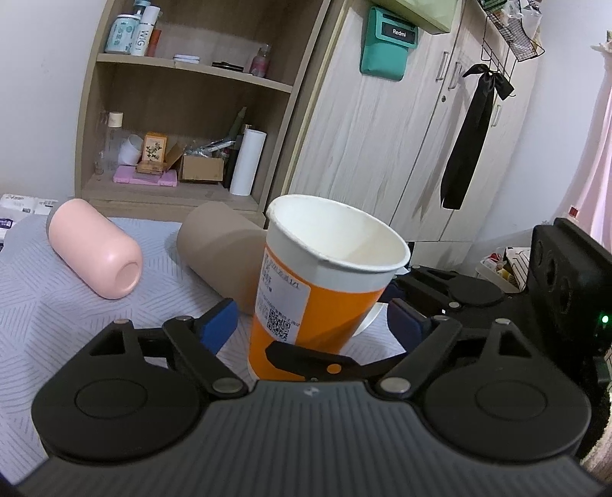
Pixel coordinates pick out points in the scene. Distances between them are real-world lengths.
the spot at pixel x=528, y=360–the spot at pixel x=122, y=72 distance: 93.8 cm
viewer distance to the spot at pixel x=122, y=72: 58.1 cm
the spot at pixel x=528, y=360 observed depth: 5.6 cm
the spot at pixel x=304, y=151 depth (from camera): 62.9 cm
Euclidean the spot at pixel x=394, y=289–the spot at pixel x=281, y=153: 54.6 cm
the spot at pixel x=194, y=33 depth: 62.7 cm
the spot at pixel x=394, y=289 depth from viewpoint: 20.2 cm
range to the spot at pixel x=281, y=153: 67.4 cm
